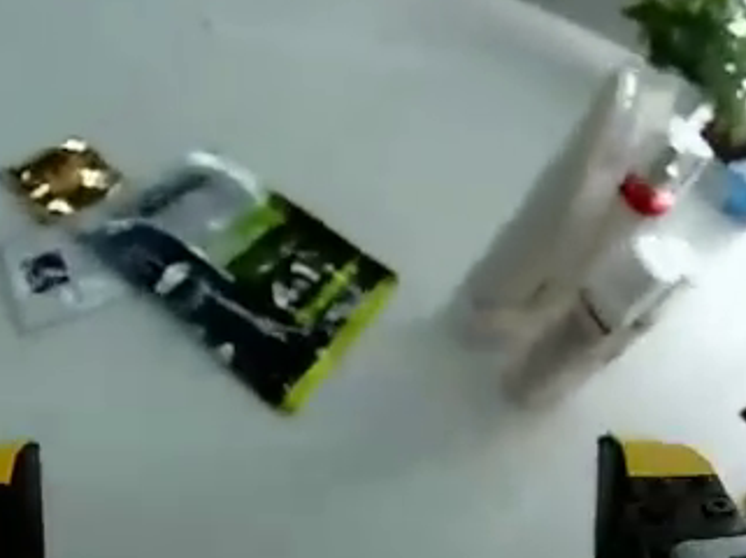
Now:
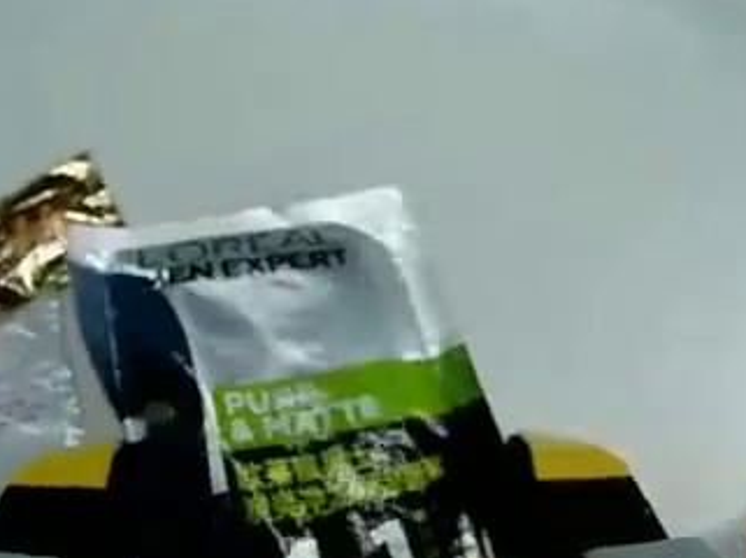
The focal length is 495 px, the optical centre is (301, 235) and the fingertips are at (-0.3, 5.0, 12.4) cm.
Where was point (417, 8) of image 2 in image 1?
[257, 53]
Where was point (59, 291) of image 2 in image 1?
[91, 208]
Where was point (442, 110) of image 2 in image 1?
[284, 119]
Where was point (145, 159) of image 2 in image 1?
[106, 139]
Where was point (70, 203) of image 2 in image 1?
[78, 163]
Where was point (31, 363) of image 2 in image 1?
[85, 244]
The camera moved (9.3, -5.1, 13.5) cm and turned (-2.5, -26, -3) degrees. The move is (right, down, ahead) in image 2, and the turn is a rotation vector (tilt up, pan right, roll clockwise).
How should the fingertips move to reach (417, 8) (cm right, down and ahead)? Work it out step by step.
Same point in image 1: (257, 53)
Lens distortion: too large to triangulate
Estimated depth ≈ 28.0 cm
Right of the camera ≈ 7.2 cm
Down from the camera ≈ -14.2 cm
Offset = (right, down, depth) − fingertips = (7.2, -14.2, 28.0) − (-0.3, 5.0, 12.4) = (7.5, -19.2, 15.6) cm
Between the fingers? no
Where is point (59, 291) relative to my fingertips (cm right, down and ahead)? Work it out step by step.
Same point in image 1: (91, 208)
Lens distortion: large, but it mostly cancels out here
With the camera's turn undone = (91, 208) rotated by (2.5, 26, 3) degrees = (329, 184)
Shift in x = 329 − 59 = 270 px
Pixels from centre = 329 − 301 = 28 px
Depth = (focal length × move right − pixels from centre × move ahead) / shift = (495 × 9.3 − 28 × 13.5) / 270 = (4603.5 − 378) / 270 = 4225.5 / 270 = 15.7 cm
Right of the camera ≈ -8.5 cm
Down from the camera ≈ 1.9 cm
Offset = (right, down, depth) − fingertips = (-8.5, 1.9, 15.7) − (-0.3, 5.0, 12.4) = (-8.2, -3.1, 3.3) cm
Between the fingers? no
